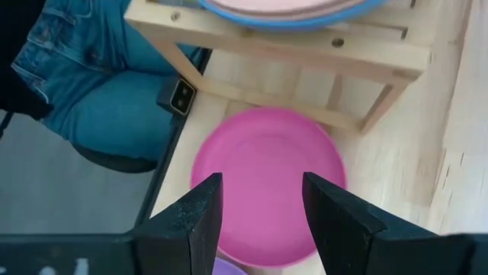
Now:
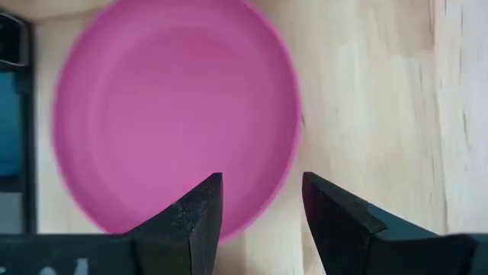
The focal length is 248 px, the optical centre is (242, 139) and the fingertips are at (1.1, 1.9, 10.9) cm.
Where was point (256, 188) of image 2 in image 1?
[302, 246]
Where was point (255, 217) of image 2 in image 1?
[295, 263]
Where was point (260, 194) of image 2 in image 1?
[304, 251]
